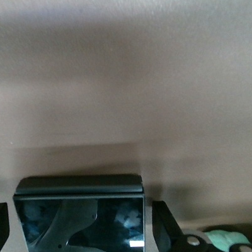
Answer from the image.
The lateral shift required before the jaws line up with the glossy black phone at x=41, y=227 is twenty-one millimetres to the left.
